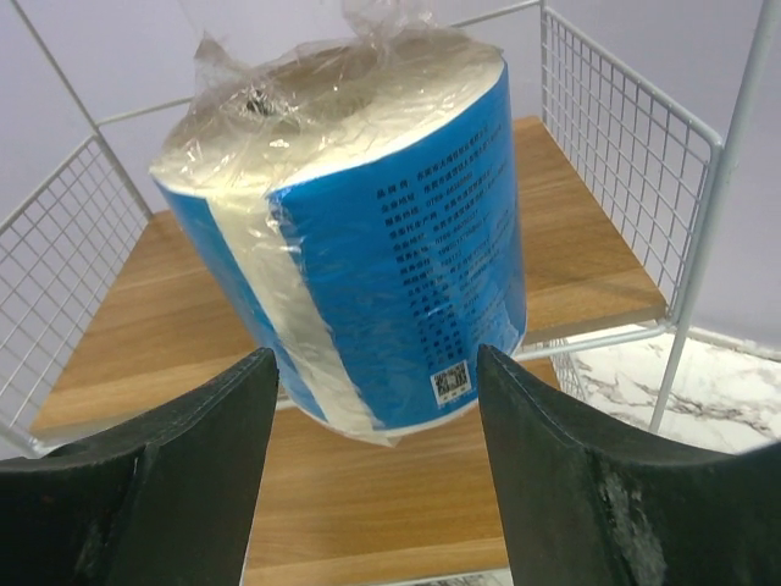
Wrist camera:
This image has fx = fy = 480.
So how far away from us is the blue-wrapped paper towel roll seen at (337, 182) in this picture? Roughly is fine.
Roughly 11 cm from the viewpoint.
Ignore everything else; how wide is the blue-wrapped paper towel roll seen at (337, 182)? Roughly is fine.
Best guess: 9 cm.
